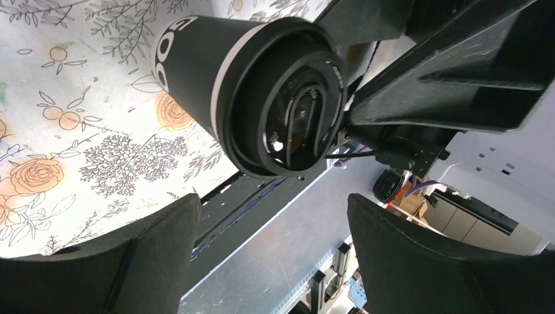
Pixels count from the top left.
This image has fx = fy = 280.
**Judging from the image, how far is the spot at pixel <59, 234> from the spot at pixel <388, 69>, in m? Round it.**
0.25

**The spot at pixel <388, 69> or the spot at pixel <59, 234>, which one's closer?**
spot at pixel <388, 69>

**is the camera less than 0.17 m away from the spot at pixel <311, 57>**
yep

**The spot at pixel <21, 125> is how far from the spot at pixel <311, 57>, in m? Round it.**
0.17

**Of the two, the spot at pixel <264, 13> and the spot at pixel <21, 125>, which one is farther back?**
spot at pixel <264, 13>

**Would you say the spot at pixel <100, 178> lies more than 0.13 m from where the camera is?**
yep

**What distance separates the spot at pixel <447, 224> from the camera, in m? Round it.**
4.36

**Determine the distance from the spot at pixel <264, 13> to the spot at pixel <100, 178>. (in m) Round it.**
0.20

